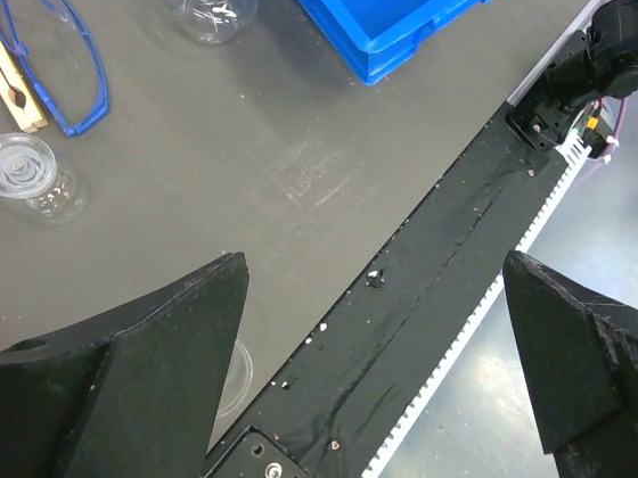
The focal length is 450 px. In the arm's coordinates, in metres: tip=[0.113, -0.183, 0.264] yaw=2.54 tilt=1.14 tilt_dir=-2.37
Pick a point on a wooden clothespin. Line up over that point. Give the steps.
Wooden clothespin: at (16, 93)
Going straight down, the gripper lands at: (259, 291)
Gap right in the image ≈ -0.191 m
Gap up in the image ≈ 0.142 m
Image right, in the arm's axes = (cos(yaw), sin(yaw)) = (cos(2.54), sin(2.54)) = (-0.824, 0.566)
Image up, in the arm's axes = (-sin(yaw), cos(yaw)) = (-0.566, -0.824)
Move = gap right × image right + gap up × image up = -0.191 × (-0.824, 0.566) + 0.142 × (-0.566, -0.824) = (0.077, -0.225) m
Goal = tip + move = (0.113, -0.183) + (0.077, -0.225) = (0.190, -0.408) m
Length of the move = √(0.077² + (-0.225)²) = 0.238 m
Already lined up (within 0.02 m)? 0.238 ≥ 0.02, so no
